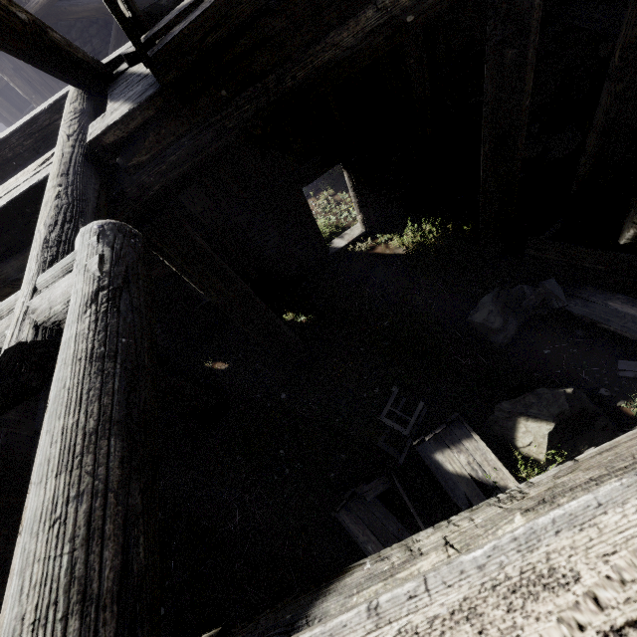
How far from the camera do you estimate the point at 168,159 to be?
10.3ft

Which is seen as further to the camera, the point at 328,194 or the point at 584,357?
the point at 328,194

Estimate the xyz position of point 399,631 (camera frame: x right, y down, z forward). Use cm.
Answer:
(15, 57, 58)

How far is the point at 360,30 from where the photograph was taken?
2932 millimetres

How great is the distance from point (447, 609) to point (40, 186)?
160 inches

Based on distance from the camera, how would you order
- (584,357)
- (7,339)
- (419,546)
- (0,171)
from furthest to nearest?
(584,357) > (0,171) > (7,339) > (419,546)

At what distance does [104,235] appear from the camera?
6.17ft

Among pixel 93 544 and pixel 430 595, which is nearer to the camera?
pixel 430 595

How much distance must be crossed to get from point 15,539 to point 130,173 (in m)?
5.63

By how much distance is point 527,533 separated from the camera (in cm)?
58

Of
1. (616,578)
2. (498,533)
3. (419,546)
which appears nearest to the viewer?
(616,578)

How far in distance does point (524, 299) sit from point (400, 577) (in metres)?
6.47

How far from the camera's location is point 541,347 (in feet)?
19.2

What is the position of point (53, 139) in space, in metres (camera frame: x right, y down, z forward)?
(-3.90, -2.63, 4.68)

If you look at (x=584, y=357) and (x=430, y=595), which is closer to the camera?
(x=430, y=595)

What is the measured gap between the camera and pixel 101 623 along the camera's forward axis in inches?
33.5

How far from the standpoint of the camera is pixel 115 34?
10.3 meters

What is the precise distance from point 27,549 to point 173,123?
327 centimetres

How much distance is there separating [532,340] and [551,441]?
1.83 m

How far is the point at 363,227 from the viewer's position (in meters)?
8.61

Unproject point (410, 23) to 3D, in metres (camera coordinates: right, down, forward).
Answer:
(0.88, -2.83, 3.05)

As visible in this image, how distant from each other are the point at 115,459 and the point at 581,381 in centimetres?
669

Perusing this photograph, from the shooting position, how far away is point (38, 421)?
595 cm
